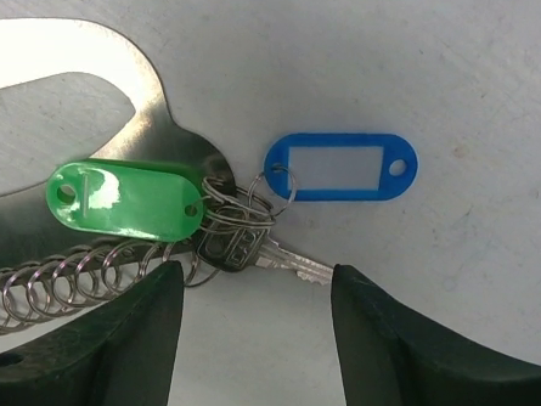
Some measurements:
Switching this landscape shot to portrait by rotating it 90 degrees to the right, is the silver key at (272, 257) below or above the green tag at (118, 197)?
below

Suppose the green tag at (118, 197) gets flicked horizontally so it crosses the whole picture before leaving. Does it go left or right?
right

